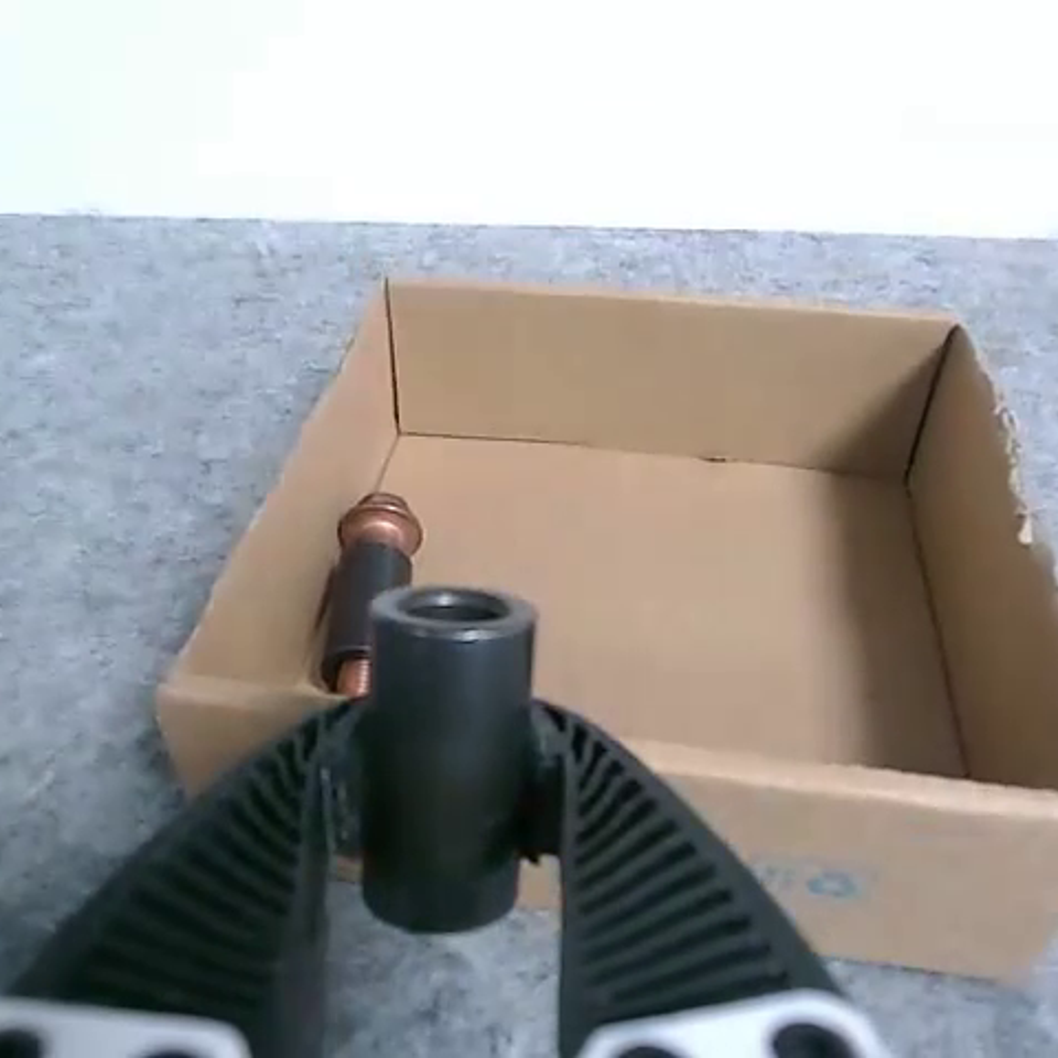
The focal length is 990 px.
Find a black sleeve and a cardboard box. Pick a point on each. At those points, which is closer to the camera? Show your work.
Black sleeve: at (446, 752), depth ≈ 11.2 cm
Cardboard box: at (1008, 598), depth ≈ 20.0 cm
Depths: 11.2 < 20.0
Closer to the camera: black sleeve
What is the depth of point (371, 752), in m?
0.116
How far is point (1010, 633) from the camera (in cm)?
19.6
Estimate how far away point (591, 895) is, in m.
0.092
